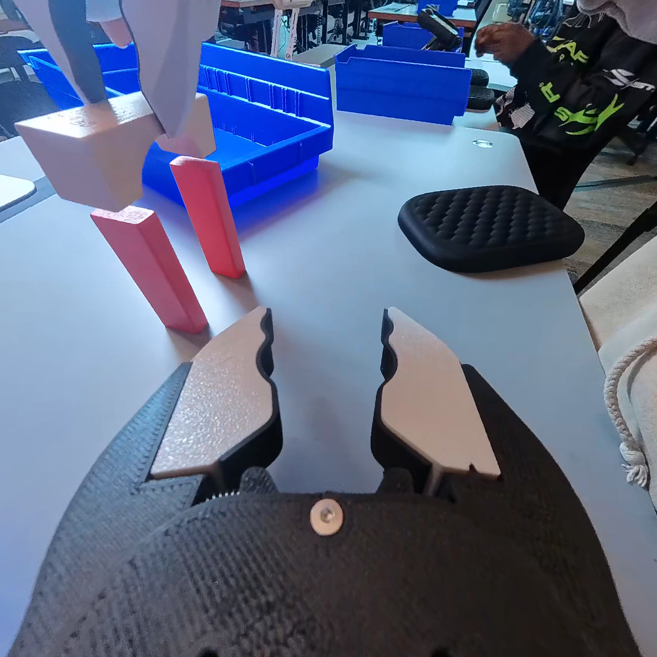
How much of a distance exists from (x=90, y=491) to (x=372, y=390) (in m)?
0.15

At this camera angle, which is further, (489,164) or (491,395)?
(489,164)

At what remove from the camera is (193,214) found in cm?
20.7

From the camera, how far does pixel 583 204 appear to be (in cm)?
193.7

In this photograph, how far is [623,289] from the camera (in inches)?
8.54

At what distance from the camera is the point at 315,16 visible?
3.86 meters

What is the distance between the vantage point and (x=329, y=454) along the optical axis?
0.522ft

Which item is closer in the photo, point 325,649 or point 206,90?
point 325,649

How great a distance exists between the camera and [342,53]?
62.4cm

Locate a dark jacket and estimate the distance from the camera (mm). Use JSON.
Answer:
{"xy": [576, 89], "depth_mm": 632}

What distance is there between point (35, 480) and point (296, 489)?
5.41 inches

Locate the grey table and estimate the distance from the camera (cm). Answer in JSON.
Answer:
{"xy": [355, 248], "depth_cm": 28.0}

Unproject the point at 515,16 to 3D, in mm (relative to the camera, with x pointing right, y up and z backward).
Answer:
(2114, 3536, -3121)

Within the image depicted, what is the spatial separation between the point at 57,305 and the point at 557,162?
3.565ft

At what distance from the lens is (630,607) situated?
0.12 m

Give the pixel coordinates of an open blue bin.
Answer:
(270,142)

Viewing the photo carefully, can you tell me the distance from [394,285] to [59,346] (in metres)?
0.26

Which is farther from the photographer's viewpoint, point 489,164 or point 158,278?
point 489,164

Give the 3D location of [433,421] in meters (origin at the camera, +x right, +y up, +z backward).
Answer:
(0.028, -0.024, -0.072)

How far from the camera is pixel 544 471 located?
0.06 m

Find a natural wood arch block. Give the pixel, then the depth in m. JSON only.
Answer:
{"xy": [81, 153], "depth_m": 0.108}
